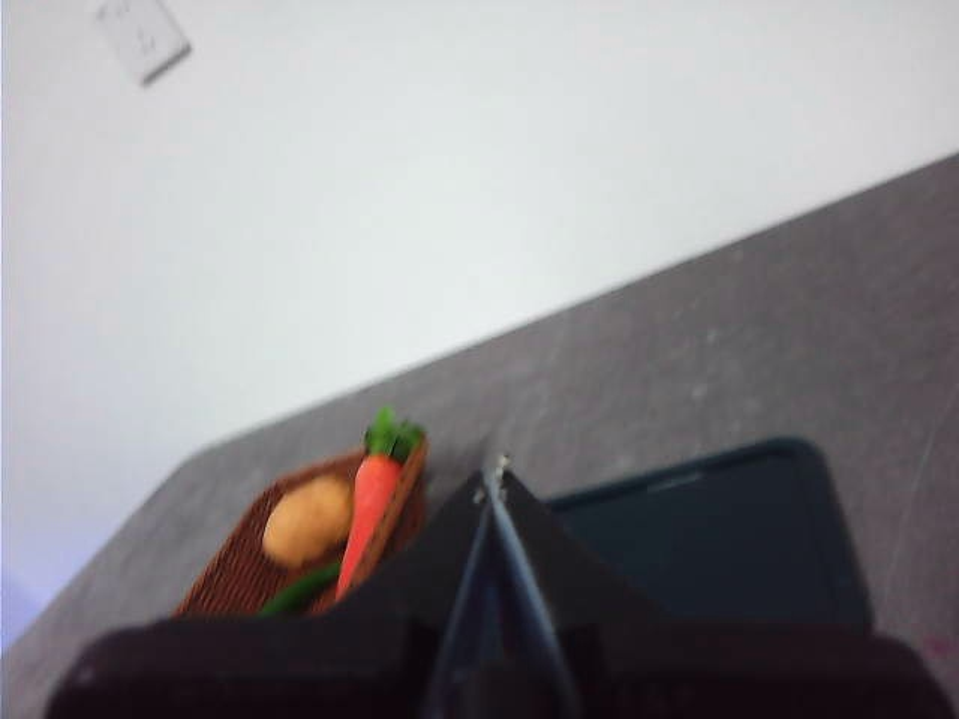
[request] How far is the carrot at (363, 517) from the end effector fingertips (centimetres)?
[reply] about 40.7 cm
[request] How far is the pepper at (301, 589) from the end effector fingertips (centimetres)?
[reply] about 44.8 cm
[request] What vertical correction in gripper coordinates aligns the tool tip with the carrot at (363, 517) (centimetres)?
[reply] down: 22.4 cm
